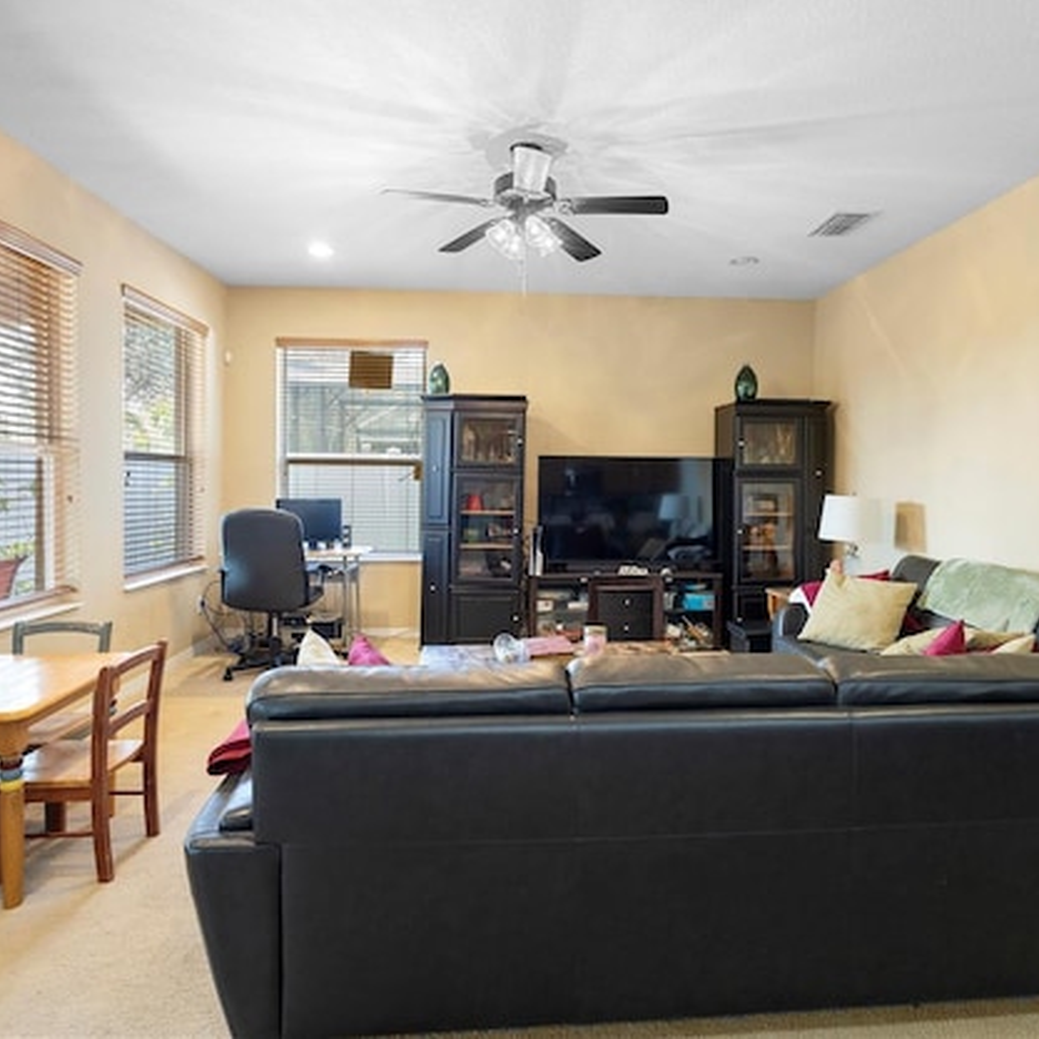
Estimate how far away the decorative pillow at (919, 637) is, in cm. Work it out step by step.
Edge pixels: (888, 656), (945, 617)
Actual size ≈ 26.0 cm
Apparent size = √((945 − 888)² + (656 − 617)²) = 69 px
Focal length ≈ 750 px
Distance = focal length × actual size ÷ apparent size = 750 × 26.0 ÷ 69 = 282.6 cm
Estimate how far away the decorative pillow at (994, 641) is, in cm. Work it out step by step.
Edge pixels: (966, 637), (1031, 637)
Actual size ≈ 23.2 cm
Apparent size = 1031 − 966 = 65 px
Distance = focal length × actual size ÷ apparent size = 750 × 23.2 ÷ 65 = 267.7 cm
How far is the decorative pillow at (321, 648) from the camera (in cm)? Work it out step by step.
Edge pixels: (295, 659), (342, 659)
Actual size ≈ 13.8 cm
Apparent size = 342 − 295 = 47 px
Distance = focal length × actual size ÷ apparent size = 750 × 13.8 ÷ 47 = 220.2 cm
